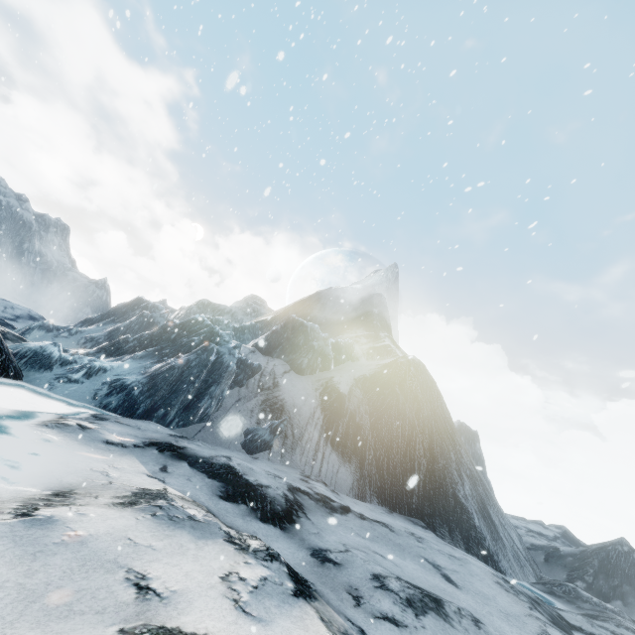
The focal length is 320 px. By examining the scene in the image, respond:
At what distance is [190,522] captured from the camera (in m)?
4.54

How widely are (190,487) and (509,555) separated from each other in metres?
18.0

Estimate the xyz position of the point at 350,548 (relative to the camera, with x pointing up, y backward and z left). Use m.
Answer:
(-5.33, -7.34, -0.77)

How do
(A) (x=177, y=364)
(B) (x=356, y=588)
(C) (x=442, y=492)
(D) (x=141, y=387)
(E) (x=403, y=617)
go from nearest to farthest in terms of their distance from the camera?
(E) (x=403, y=617)
(B) (x=356, y=588)
(D) (x=141, y=387)
(A) (x=177, y=364)
(C) (x=442, y=492)

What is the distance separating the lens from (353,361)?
1083 inches

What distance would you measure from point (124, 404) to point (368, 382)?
14913mm

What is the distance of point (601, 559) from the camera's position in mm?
20156

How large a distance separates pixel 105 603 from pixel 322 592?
10.6 ft

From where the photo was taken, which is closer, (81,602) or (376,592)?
(81,602)

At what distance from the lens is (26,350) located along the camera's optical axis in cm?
1175

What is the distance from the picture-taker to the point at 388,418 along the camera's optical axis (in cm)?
1959

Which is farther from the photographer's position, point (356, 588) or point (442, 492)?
point (442, 492)

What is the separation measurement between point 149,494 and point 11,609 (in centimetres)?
318

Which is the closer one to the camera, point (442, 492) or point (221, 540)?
point (221, 540)

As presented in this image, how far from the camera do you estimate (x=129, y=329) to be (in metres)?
26.5

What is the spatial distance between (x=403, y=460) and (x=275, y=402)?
786 centimetres

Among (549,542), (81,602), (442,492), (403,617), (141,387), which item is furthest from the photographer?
(549,542)

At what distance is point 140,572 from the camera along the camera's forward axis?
3105 mm

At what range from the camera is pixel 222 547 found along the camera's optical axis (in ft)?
13.6

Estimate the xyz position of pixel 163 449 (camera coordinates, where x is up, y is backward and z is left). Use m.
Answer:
(-3.60, -8.62, 4.19)

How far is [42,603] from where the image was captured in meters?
2.40

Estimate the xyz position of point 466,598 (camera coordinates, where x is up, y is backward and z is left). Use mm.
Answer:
(-6696, -7559, -3555)

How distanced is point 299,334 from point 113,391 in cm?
1392
